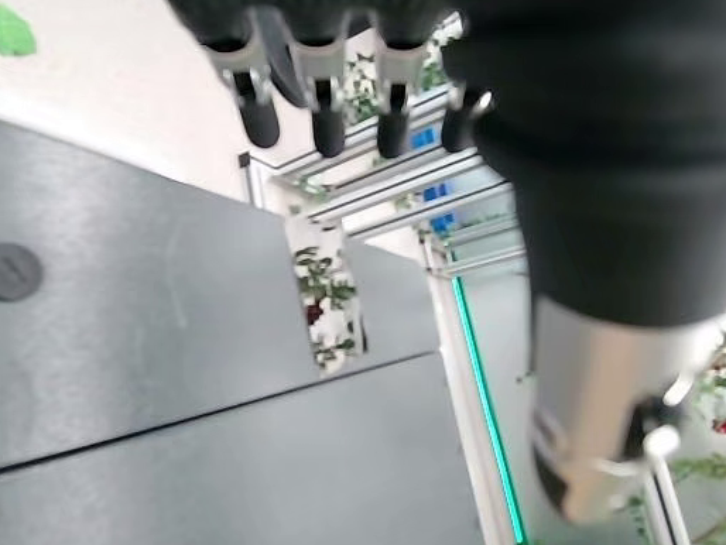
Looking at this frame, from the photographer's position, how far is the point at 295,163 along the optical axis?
127.1cm

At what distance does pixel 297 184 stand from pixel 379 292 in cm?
88.6

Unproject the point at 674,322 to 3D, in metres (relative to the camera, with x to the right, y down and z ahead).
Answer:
(0.047, 0.008, 0.064)

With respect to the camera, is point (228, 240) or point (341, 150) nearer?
point (341, 150)

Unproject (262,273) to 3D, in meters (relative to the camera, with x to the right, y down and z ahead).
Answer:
(-0.072, 0.001, 0.320)

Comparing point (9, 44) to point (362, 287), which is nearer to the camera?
point (362, 287)

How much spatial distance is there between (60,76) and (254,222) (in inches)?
27.59

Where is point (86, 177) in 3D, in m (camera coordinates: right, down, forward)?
(-0.131, -0.045, 0.222)

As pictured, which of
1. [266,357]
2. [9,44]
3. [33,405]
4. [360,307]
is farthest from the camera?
[9,44]

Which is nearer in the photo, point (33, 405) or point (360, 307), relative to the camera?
point (33, 405)

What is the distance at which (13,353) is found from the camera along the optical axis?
17.1cm

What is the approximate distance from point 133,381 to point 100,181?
99mm

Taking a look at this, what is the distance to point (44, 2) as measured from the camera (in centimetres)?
82.2

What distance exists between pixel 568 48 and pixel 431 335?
1.950ft

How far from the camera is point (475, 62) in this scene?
2.57 inches

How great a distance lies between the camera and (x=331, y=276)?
1.351ft

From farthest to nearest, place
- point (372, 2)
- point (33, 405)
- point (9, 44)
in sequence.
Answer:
point (9, 44) → point (33, 405) → point (372, 2)

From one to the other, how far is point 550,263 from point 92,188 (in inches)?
8.83

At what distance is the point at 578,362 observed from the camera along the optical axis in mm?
75

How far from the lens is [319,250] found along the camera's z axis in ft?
1.33

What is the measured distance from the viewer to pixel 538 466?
3.96 inches

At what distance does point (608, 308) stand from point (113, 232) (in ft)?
0.74

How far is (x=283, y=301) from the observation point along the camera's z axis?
1.095ft
